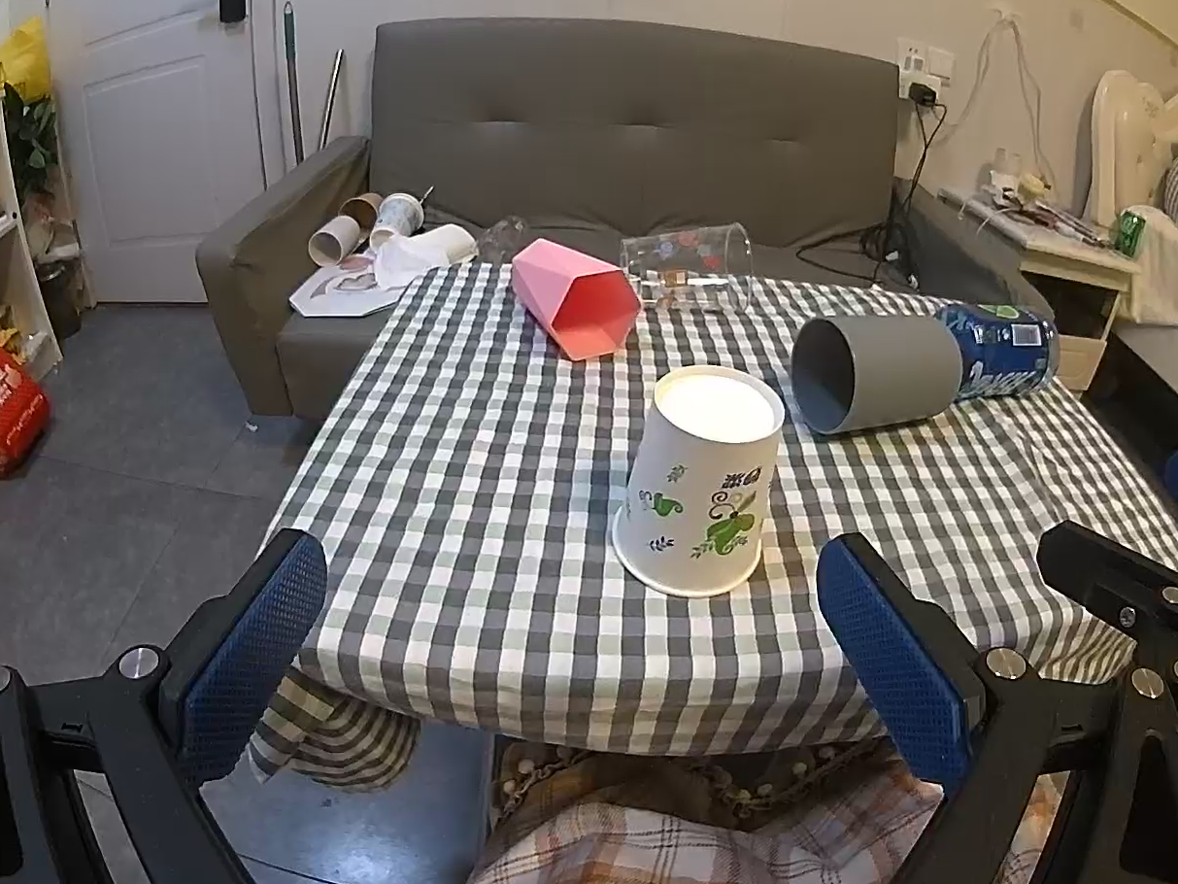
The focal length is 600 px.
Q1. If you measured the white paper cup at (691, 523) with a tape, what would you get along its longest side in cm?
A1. 10.1

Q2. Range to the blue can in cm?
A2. 35.2

